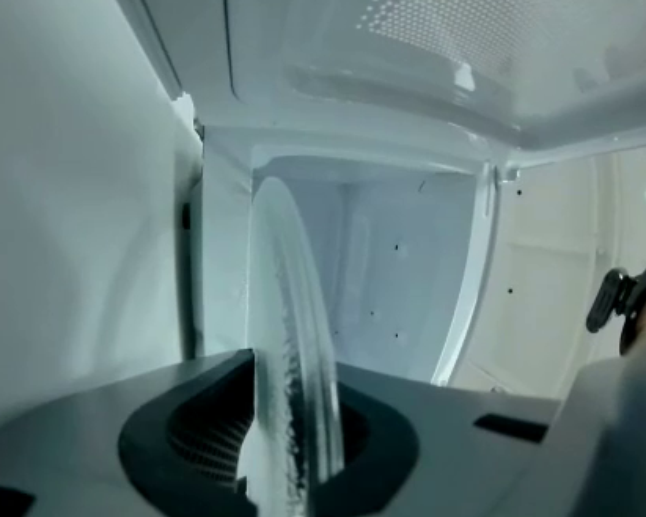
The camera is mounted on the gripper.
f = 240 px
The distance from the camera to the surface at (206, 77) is 6 centimeters.
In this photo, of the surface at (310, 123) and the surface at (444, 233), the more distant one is the surface at (444, 233).
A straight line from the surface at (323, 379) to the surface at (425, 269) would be 20 centimeters long.
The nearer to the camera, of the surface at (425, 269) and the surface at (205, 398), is the surface at (205, 398).
